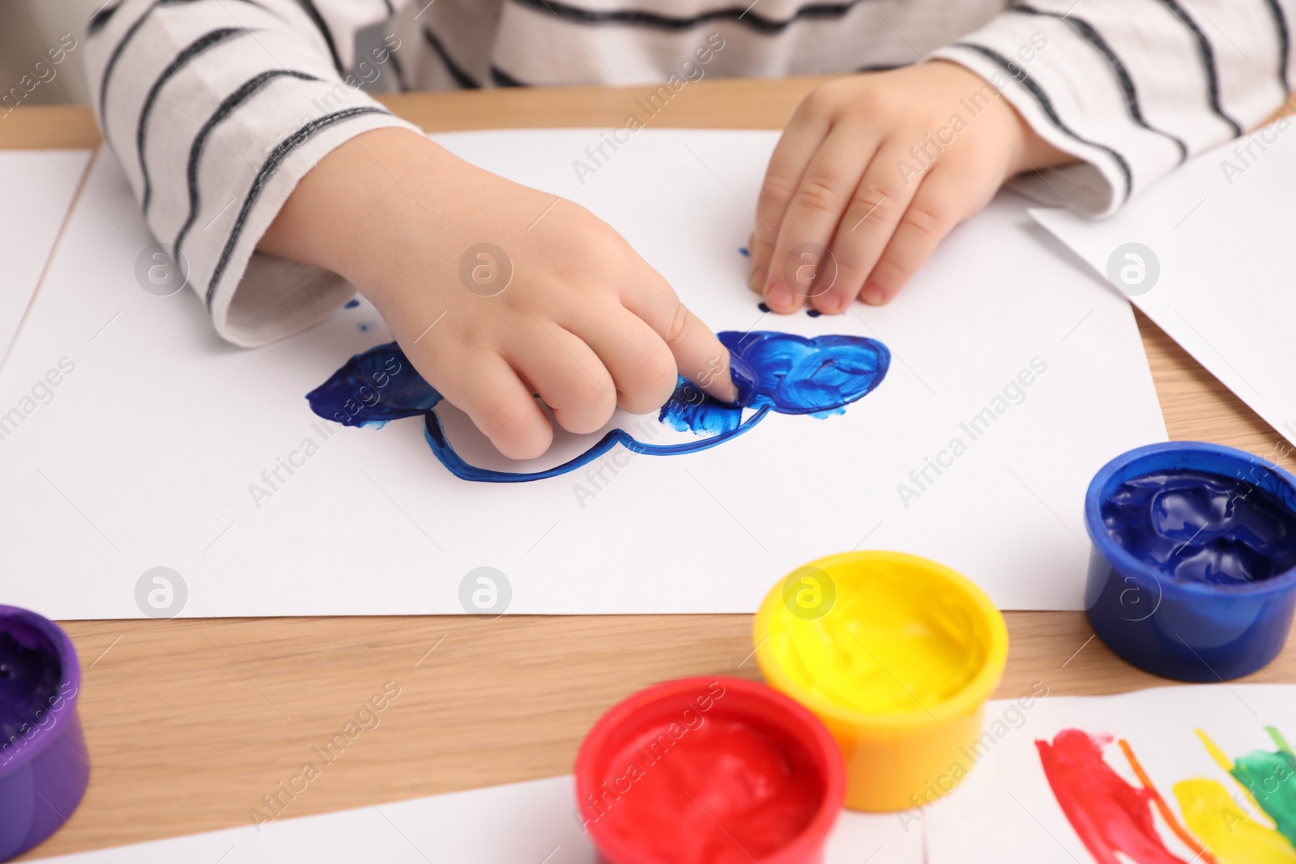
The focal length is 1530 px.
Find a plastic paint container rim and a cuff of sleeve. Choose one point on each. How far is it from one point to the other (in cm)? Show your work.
Plastic paint container rim: pixel (909, 718), depth ≈ 30.2 cm
Cuff of sleeve: pixel (274, 280), depth ≈ 44.1 cm
Offset across the image ≈ 18.8 cm
Depth offset = 44.1 - 30.2 = 13.9 cm
Straight-line distance = sqrt(offset across the image^2 + depth offset^2) = sqrt(18.8^2 + 13.9^2) = 23.4 cm
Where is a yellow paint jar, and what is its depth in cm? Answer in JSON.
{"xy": [887, 667], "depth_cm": 31.9}
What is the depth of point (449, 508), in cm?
37.7
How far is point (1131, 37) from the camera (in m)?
0.482
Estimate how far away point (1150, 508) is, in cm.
33.7
